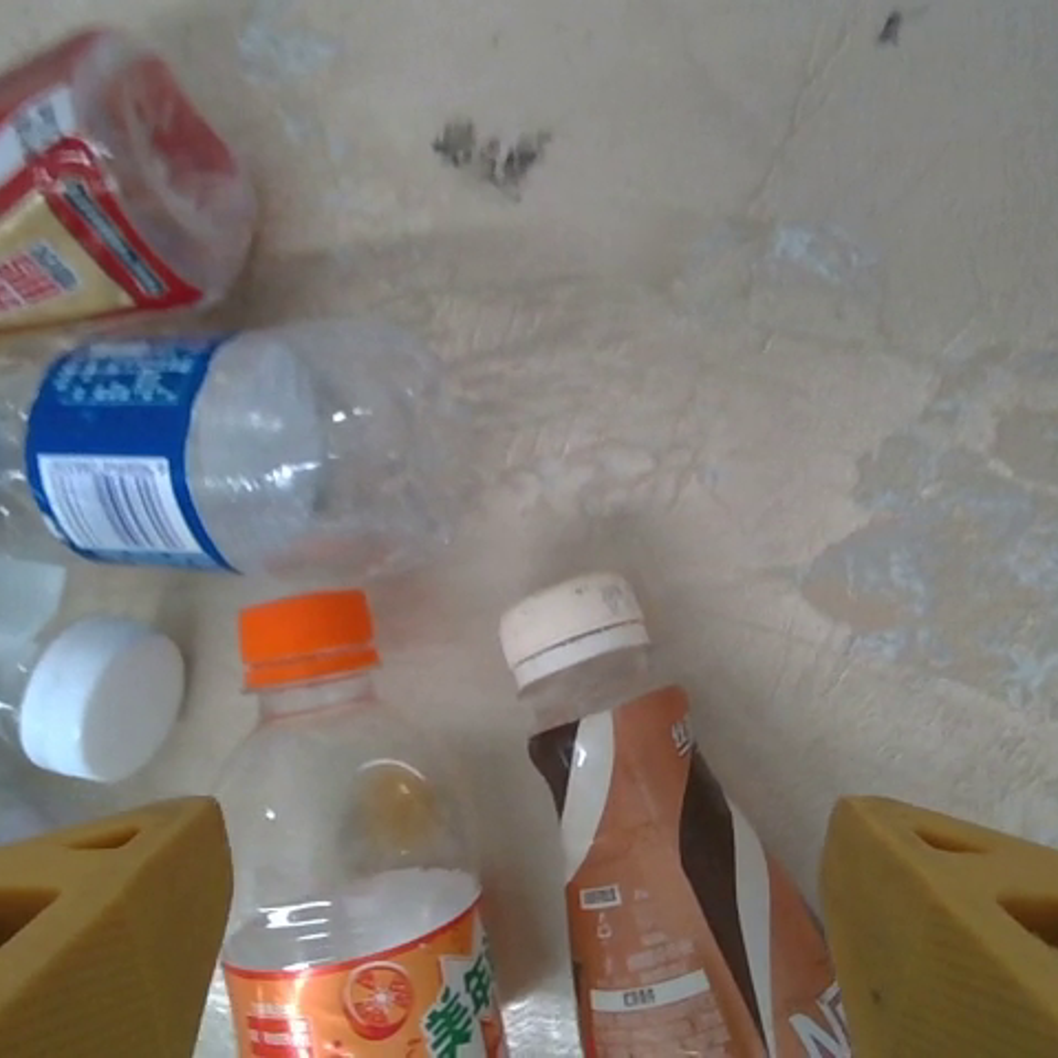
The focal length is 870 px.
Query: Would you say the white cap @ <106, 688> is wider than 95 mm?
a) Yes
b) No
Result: b)
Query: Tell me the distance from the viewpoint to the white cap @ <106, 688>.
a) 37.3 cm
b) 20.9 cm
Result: b)
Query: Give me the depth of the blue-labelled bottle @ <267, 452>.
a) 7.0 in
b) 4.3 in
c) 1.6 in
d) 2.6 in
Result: a)
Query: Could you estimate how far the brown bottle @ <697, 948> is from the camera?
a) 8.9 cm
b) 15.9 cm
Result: b)
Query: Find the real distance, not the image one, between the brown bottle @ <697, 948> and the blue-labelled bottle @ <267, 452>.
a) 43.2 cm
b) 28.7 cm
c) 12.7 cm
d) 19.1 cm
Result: c)
